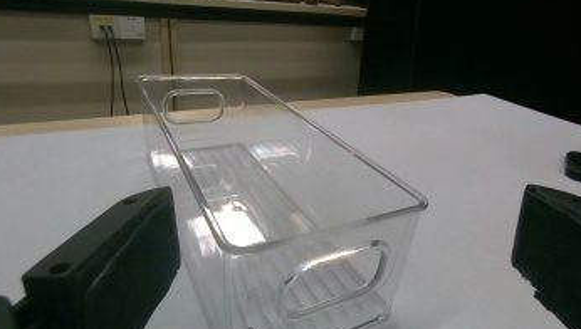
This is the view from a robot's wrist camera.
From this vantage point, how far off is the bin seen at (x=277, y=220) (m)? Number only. 0.278
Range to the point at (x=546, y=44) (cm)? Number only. 102.6
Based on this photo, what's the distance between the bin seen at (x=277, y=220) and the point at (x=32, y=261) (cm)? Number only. 15.7
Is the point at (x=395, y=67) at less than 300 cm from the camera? yes
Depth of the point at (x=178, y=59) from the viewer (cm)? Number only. 152.3
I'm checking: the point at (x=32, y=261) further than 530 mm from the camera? no
